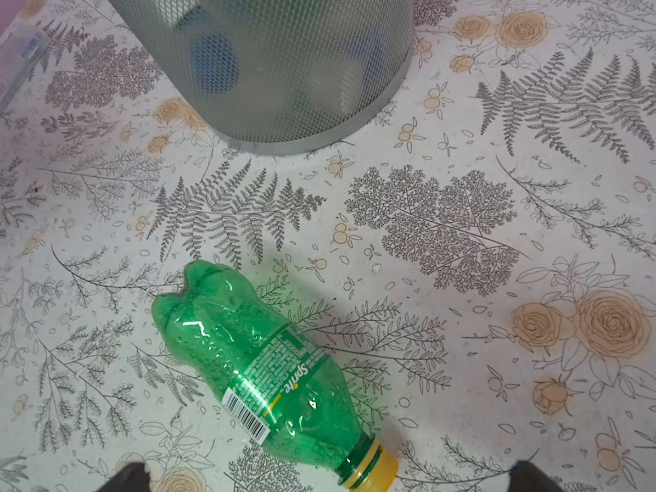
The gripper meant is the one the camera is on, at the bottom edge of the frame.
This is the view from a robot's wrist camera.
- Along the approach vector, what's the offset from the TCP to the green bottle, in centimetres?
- 8.6 centimetres.
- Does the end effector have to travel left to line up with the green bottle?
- Yes.
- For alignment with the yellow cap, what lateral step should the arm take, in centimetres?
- 2.3 centimetres right.
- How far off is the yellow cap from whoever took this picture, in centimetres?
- 19.3 centimetres.
